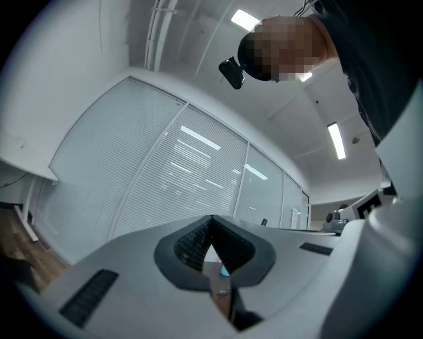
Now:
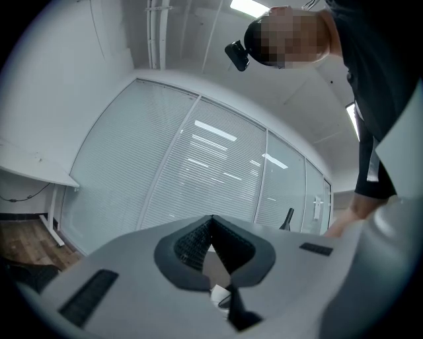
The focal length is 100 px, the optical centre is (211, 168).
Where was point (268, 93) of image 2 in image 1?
[255, 107]
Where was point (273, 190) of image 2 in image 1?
[252, 199]
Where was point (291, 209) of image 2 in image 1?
[265, 220]
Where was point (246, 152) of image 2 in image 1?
[227, 161]
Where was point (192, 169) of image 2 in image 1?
[174, 173]
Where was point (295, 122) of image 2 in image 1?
[279, 136]
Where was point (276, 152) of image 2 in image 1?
[256, 164]
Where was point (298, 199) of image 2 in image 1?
[275, 210]
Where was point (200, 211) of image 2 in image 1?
[179, 216]
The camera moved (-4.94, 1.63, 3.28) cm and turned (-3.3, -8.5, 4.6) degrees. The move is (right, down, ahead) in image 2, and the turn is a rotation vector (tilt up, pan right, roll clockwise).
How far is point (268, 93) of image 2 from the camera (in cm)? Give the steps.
Match in image 1: (255, 107)
Lens distortion: too large to triangulate
Estimated depth ≈ 173.9 cm
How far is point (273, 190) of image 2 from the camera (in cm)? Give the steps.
Match in image 1: (252, 199)
Lens distortion: too large to triangulate
Estimated depth ≈ 117.2 cm
